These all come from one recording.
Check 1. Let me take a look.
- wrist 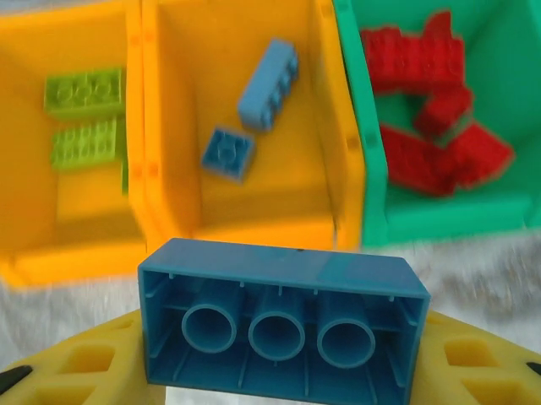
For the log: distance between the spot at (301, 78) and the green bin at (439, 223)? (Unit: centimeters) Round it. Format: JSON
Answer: {"estimate_cm": 16}
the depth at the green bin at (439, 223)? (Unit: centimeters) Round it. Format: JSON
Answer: {"estimate_cm": 20}
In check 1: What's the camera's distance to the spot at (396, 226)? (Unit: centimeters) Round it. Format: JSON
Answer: {"estimate_cm": 20}
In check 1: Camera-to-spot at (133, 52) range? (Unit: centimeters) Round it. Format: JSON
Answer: {"estimate_cm": 20}
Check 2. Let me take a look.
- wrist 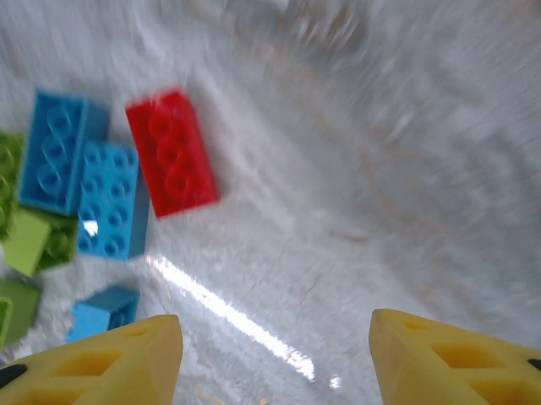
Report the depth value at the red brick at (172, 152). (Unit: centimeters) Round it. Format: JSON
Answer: {"estimate_cm": 18}
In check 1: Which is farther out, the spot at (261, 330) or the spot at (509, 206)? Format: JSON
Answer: {"estimate": "spot at (509, 206)"}
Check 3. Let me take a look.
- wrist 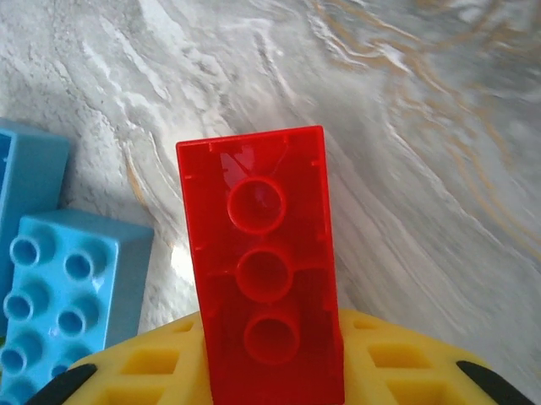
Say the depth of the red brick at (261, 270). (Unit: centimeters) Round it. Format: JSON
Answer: {"estimate_cm": 7}
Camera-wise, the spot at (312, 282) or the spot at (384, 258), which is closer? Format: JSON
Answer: {"estimate": "spot at (312, 282)"}
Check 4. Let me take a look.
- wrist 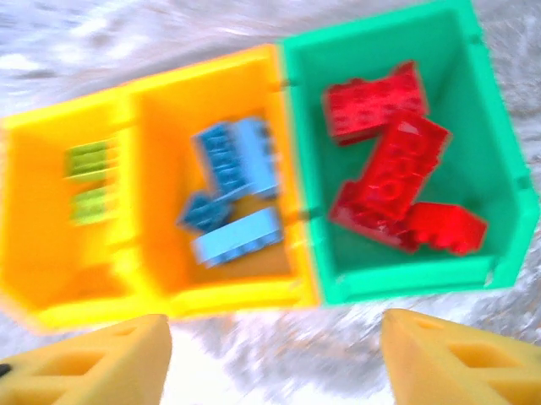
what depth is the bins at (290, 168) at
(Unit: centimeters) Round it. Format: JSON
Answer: {"estimate_cm": 20}
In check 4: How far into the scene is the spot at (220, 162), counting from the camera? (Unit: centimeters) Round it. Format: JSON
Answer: {"estimate_cm": 28}
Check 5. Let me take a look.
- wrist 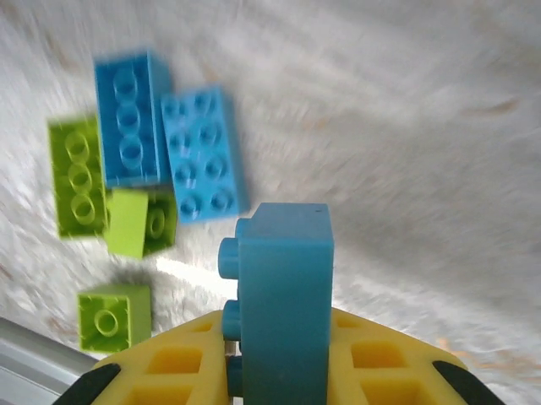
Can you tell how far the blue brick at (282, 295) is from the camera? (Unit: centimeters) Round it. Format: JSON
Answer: {"estimate_cm": 7}
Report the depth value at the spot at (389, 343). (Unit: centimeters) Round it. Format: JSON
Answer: {"estimate_cm": 7}
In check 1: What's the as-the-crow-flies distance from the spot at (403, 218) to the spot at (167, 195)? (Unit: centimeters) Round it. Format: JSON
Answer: {"estimate_cm": 14}
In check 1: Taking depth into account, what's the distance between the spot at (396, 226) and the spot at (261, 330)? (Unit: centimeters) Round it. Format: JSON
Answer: {"estimate_cm": 15}
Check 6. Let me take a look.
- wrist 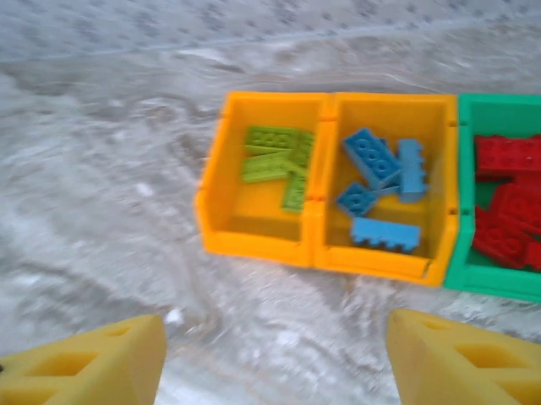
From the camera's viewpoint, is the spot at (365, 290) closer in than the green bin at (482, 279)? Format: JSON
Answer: {"estimate": false}
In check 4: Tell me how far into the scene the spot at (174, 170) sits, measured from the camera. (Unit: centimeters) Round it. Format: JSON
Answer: {"estimate_cm": 28}
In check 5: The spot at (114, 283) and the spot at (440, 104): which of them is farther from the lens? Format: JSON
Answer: {"estimate": "spot at (114, 283)"}
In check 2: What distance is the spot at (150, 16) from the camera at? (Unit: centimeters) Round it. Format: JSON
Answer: {"estimate_cm": 19}
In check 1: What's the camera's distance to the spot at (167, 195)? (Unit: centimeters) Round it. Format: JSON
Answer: {"estimate_cm": 19}
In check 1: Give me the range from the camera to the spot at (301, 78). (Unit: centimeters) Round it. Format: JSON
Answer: {"estimate_cm": 27}
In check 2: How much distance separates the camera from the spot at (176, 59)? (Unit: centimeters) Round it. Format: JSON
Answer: {"estimate_cm": 19}
